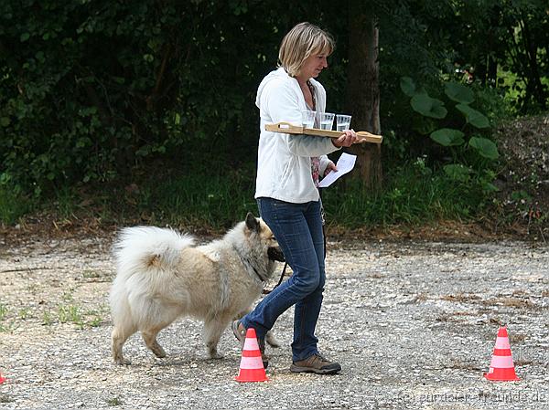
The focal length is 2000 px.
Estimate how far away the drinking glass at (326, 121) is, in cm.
1098.4
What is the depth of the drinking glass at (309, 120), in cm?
1093.0
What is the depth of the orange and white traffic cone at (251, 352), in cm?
1154.7
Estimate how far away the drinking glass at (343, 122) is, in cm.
1084.4
